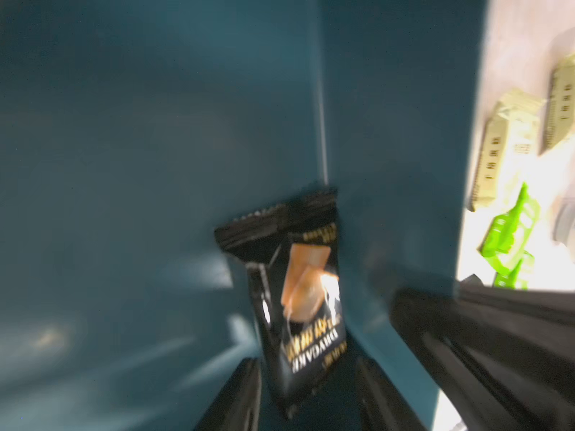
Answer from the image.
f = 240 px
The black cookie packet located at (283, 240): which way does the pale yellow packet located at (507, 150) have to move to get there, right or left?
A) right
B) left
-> B
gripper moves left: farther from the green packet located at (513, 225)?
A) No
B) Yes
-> B
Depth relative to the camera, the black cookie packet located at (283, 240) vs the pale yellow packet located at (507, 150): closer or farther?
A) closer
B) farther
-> A
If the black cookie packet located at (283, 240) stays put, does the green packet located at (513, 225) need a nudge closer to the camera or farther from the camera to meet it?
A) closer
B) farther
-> A
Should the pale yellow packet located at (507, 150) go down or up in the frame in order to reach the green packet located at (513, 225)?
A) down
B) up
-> A
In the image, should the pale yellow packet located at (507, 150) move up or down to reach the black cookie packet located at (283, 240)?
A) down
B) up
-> A
